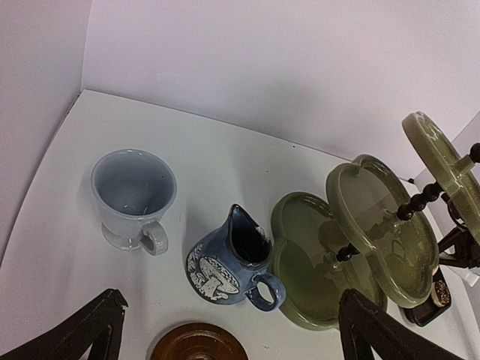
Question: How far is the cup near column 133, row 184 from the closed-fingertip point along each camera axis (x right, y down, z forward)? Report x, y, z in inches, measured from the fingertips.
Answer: (-4.4, -1.7, 7.3)

